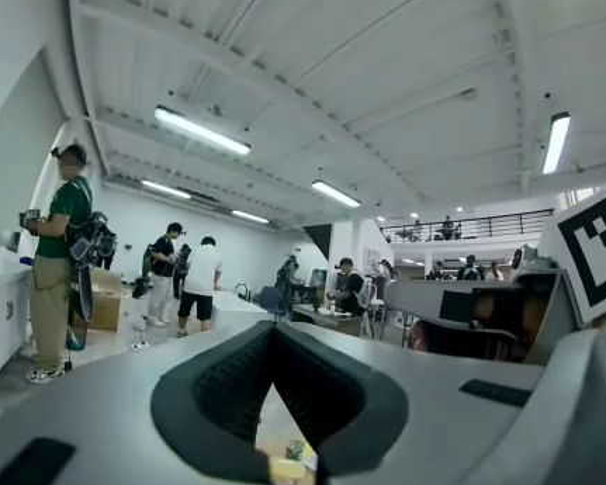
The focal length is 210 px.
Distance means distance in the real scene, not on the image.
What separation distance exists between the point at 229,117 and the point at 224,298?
2.681m

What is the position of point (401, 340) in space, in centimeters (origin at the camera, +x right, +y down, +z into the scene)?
(194.8, 193.5, 395.9)

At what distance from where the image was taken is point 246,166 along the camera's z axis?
3.546 m

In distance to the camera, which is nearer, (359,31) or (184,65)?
(359,31)

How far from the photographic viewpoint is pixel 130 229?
13.094 feet

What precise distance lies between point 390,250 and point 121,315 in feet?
19.275

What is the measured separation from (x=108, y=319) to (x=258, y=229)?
3850mm

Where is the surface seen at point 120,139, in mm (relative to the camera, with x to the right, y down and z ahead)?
(-3210, -1787, 2674)

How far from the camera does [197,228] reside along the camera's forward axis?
15.858 feet

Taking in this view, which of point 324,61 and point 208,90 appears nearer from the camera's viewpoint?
point 324,61

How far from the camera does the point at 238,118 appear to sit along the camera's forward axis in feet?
7.470

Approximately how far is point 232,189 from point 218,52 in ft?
11.922

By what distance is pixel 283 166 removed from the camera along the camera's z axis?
3.510 meters

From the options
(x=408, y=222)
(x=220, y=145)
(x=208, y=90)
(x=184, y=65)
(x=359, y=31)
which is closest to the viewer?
(x=359, y=31)

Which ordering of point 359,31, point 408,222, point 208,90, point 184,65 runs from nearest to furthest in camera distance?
point 359,31 < point 184,65 < point 208,90 < point 408,222

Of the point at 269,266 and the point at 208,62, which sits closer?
the point at 208,62

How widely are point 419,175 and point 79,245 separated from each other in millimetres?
4269

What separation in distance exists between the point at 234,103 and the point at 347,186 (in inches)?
104.26

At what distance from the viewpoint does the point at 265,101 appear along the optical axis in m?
1.979

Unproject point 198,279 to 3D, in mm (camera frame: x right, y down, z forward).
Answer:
(-1239, 466, 2376)

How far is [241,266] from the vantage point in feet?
16.838

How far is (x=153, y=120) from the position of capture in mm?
2227

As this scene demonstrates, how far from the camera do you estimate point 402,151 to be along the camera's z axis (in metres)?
2.695
